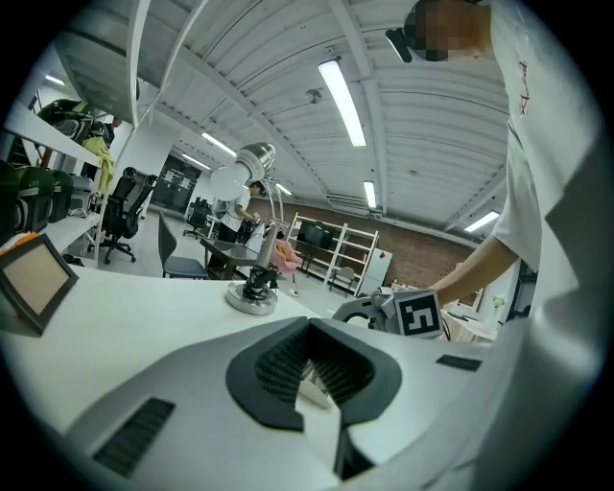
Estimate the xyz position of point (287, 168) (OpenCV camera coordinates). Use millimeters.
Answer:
(-543, -2210, 3959)

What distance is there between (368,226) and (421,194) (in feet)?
6.507

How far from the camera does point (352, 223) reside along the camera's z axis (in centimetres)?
472.6

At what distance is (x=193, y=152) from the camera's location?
3534mm

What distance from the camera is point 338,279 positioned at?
13.211 feet

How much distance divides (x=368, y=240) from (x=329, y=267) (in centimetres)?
150.4

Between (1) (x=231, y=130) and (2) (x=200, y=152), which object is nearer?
(1) (x=231, y=130)

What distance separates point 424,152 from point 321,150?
6.256 ft

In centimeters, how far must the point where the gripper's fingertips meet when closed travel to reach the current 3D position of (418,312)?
16.6

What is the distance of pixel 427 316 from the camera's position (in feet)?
0.502

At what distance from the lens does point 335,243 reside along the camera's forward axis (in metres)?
4.652

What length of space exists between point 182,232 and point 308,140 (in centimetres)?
426.4

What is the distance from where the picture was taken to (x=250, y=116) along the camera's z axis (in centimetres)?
190.6

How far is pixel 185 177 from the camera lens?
381.0 centimetres

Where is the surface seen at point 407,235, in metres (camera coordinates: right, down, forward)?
(3.146, -0.243, 3.952)

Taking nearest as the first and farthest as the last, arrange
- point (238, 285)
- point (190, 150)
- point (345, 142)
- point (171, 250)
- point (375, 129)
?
point (238, 285) < point (171, 250) < point (375, 129) < point (345, 142) < point (190, 150)

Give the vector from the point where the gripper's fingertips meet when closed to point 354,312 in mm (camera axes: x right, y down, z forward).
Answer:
(78, 69, 124)

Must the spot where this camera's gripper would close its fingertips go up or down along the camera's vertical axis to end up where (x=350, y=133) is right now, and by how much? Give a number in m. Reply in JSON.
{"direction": "up", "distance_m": 1.494}

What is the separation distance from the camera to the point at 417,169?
207.3cm

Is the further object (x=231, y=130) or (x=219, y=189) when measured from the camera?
(x=231, y=130)

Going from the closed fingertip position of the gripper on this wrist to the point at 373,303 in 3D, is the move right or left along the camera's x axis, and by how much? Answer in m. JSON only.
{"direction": "right", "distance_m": 0.108}

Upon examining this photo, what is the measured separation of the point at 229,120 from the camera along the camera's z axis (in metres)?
2.292

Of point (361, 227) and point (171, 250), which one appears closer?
point (171, 250)

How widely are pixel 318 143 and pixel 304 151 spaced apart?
0.509m

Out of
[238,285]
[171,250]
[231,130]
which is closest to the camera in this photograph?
[238,285]

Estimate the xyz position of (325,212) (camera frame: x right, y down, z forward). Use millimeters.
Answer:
(729, -1134, 5201)

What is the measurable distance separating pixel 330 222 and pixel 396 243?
2.290 meters
